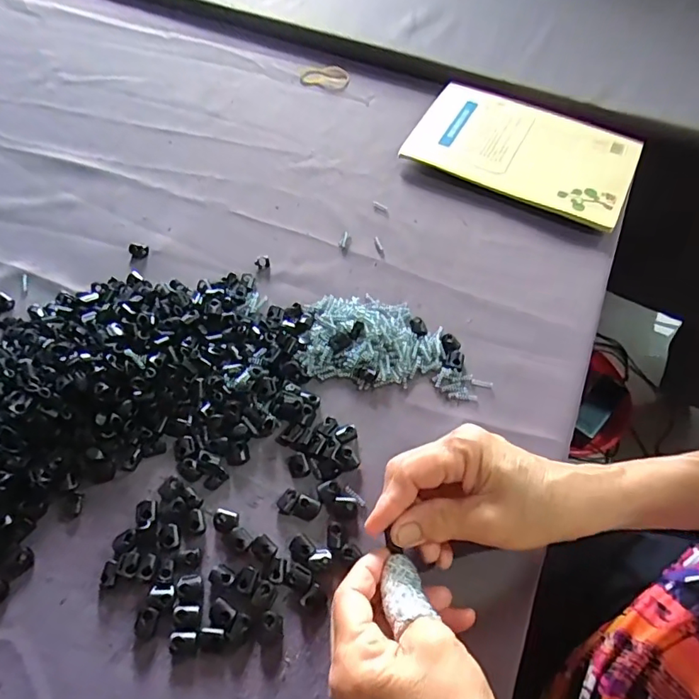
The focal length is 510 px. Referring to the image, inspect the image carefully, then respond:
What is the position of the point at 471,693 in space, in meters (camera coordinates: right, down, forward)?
(0.054, 0.150, 0.222)

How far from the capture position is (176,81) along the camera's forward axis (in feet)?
1.876

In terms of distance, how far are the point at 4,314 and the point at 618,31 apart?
94.1 centimetres

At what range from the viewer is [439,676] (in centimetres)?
22.2

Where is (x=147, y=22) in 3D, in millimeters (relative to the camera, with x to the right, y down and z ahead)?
(-255, -412, 640)

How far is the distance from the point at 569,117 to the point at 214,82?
39.1cm

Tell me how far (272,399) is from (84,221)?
26.1 cm

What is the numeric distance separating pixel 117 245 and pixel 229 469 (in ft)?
0.778

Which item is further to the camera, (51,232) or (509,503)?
(51,232)

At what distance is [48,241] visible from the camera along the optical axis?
445mm

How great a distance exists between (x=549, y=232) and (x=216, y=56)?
0.446m

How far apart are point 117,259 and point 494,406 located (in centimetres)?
33.2

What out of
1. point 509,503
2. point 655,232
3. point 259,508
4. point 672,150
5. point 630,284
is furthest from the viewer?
point 630,284

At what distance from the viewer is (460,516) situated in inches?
10.73

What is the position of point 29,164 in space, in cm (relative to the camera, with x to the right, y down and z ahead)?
(-31.5, -18.2, 49.8)

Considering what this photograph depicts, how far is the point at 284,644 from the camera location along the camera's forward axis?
28.7 centimetres

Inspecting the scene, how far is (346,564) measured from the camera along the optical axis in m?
0.304

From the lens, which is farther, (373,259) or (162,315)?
(373,259)

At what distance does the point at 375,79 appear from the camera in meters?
0.586

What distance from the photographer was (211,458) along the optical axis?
33.6 cm

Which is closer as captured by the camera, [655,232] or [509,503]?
[509,503]

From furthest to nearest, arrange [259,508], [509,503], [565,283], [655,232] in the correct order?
[655,232]
[565,283]
[259,508]
[509,503]

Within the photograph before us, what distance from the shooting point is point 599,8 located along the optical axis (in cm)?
81.1
